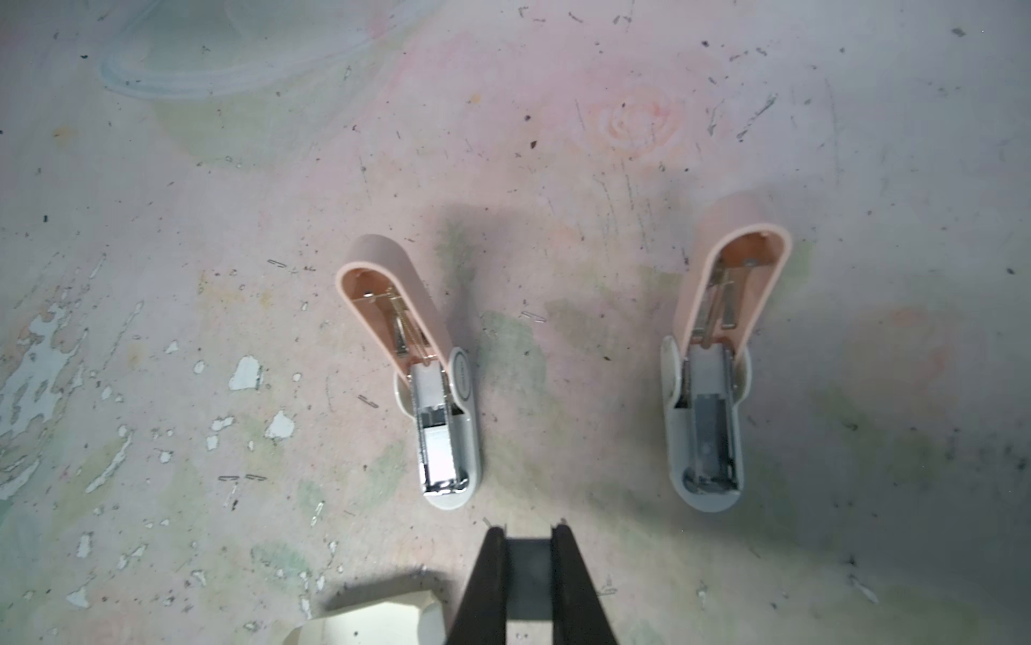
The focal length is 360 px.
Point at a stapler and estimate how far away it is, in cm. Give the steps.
Pixel: (381, 287)
Opposite edges: (365, 235), (473, 493)
Span in pixels = √((473 - 365)² + (493 - 235)²) = 280 px
True span ≈ 11.0 cm
Distance = focal length · true span / span in pixels = 360 · 11.0 / 280 = 14.1 cm
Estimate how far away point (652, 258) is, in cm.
17.1
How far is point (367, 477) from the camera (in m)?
0.18
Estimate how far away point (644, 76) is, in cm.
18.6
